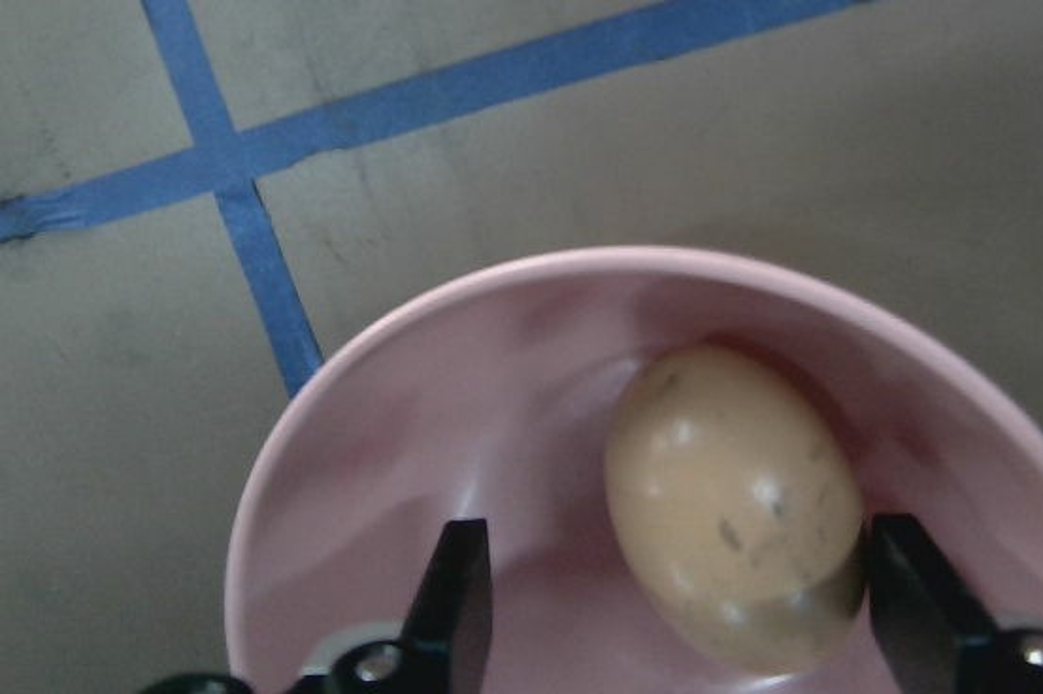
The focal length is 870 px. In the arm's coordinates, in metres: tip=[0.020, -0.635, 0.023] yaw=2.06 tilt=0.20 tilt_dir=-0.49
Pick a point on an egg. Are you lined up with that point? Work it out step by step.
Egg: at (738, 506)
Going straight down, the gripper lands at: (676, 557)
Error right in the picture ≈ 0.011 m
Error up in the picture ≈ 0.021 m
Picture right, in the arm's axes = (cos(yaw), sin(yaw)) = (cos(2.06), sin(2.06)) = (-0.470, 0.883)
Picture up, in the arm's axes = (-sin(yaw), cos(yaw)) = (-0.883, -0.470)
Move = error right × picture right + error up × picture up = 0.011 × (-0.470, 0.883) + 0.021 × (-0.883, -0.470) = (-0.024, 0.000) m
New position = tip + move = (0.020, -0.635) + (-0.024, 0.000) = (-0.004, -0.635) m
Distance to move = √((-0.024)² + 0.000²) = 0.024 m
Lined up (within 0.02 m)? 0.024 ≥ 0.02, so no
